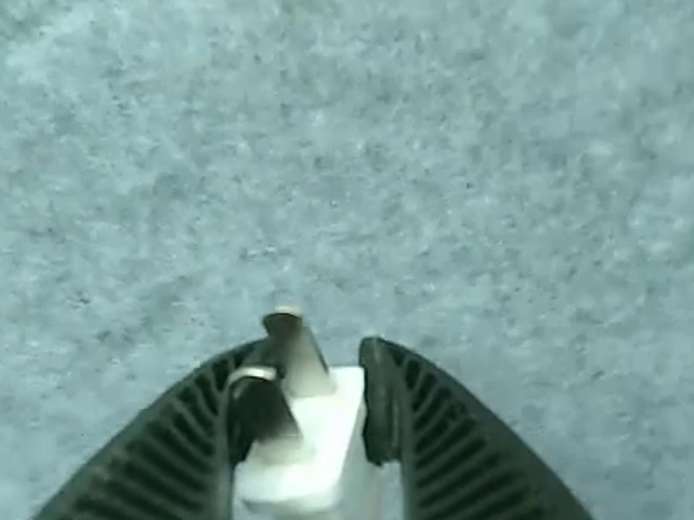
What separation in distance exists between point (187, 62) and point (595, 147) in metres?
0.092

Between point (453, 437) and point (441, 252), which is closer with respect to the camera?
point (453, 437)

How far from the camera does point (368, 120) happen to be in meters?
0.169

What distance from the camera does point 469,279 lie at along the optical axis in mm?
182

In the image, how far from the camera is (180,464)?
9.5 cm

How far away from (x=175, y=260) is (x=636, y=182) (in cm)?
10.8

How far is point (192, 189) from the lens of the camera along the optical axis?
17.6 centimetres

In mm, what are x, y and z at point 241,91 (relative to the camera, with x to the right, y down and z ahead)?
(-23, -37, 168)

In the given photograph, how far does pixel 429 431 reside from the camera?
4.08 inches

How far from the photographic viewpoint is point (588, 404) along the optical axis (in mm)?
193

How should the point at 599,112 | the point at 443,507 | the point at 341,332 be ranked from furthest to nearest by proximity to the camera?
the point at 341,332 > the point at 599,112 > the point at 443,507

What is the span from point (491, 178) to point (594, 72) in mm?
32

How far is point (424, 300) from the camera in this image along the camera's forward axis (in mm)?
184

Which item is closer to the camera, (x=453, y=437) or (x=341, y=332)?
(x=453, y=437)

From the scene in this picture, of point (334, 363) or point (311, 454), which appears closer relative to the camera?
point (311, 454)

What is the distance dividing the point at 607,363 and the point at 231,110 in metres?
0.108

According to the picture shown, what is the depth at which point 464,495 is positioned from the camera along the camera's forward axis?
9.3 centimetres

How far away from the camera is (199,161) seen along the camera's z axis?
173mm

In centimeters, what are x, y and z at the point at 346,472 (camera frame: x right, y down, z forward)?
(0.0, 2.9, 10.8)

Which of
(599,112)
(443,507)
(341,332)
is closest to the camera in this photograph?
(443,507)

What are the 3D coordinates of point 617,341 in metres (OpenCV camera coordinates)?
(0.066, 0.020, 0.186)

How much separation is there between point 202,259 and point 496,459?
0.336 ft

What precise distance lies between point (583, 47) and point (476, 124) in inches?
1.10
